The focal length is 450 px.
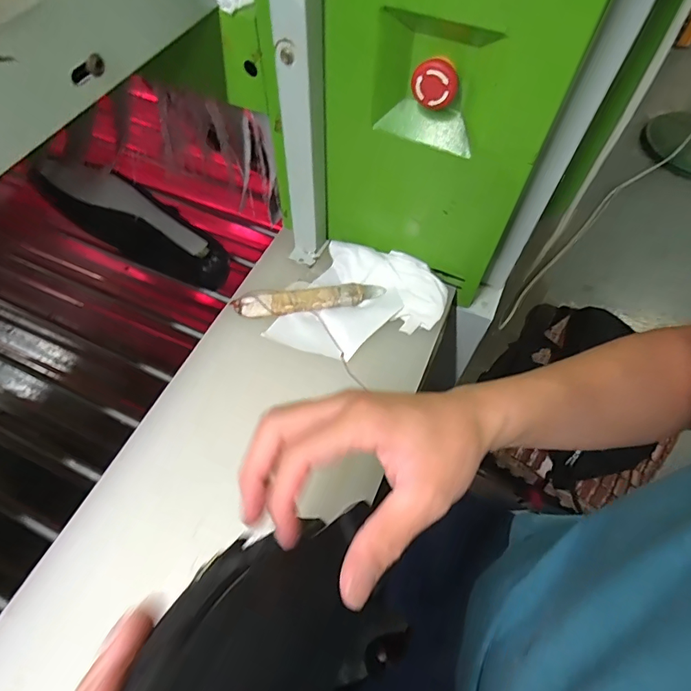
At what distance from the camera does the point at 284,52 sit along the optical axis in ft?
1.181

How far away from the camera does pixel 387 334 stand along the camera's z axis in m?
0.487

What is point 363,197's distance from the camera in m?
0.481

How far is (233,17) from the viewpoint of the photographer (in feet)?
1.264

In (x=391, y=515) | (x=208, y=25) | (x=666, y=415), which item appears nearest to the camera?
(x=391, y=515)

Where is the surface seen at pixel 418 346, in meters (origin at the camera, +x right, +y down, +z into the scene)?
(0.080, 0.001, 0.487)

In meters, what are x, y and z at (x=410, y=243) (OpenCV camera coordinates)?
(0.074, -0.117, 0.510)

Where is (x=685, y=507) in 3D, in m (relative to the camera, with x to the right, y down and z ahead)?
(0.188, 0.090, 0.247)

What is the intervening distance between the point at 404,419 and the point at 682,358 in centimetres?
24.8

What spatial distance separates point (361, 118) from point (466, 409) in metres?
0.283

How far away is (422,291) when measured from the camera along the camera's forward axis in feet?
1.682

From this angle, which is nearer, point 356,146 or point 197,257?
point 356,146

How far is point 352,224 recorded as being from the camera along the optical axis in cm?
51.7

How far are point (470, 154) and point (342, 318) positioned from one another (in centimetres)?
20.7

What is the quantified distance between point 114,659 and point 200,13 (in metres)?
0.429

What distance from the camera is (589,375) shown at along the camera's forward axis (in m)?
0.333

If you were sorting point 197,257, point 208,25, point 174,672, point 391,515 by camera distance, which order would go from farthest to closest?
point 197,257
point 208,25
point 391,515
point 174,672

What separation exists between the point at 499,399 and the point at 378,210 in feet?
0.889

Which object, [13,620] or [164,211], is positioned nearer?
[13,620]

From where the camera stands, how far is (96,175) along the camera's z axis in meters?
0.582

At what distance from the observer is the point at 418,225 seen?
0.485 metres

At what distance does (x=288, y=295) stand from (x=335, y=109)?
0.646 feet

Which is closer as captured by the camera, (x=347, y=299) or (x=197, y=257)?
(x=347, y=299)
